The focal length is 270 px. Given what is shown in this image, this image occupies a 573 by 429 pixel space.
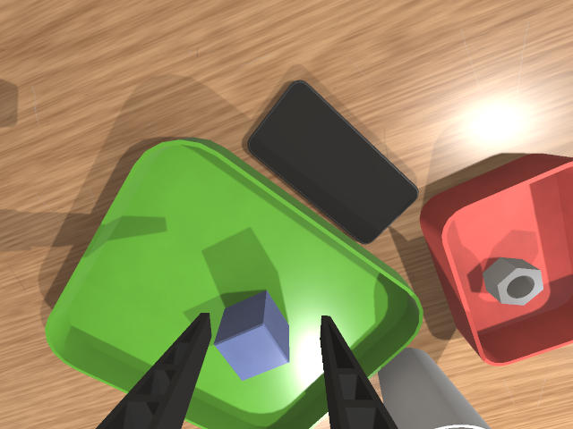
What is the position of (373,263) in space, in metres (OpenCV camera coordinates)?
(0.076, 0.042, 0.236)

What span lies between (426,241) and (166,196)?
24.4cm

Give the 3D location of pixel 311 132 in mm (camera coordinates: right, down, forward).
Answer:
(20, -66, 219)

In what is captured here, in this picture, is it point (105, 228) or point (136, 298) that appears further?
point (136, 298)

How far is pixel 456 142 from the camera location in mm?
230

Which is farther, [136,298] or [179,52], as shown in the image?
[136,298]

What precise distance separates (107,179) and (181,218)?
0.070m

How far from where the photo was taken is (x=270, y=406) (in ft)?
1.082

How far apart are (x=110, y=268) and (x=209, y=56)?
8.42 inches

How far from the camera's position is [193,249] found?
10.19 inches

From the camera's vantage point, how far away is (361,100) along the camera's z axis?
0.717 ft

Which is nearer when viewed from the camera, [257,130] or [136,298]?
[257,130]

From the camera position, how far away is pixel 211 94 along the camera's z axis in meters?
0.216

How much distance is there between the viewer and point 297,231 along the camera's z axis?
0.830ft

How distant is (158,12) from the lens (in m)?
0.198

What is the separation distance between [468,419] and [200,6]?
1.248 ft

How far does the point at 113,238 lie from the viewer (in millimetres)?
254

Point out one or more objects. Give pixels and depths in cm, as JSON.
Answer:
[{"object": "phone", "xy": [331, 164], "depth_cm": 22.7}, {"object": "cup", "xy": [424, 395], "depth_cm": 24.5}, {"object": "tray", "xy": [216, 262], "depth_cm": 26.4}, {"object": "nut", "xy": [518, 286], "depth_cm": 26.4}, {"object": "block", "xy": [253, 336], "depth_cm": 23.2}]
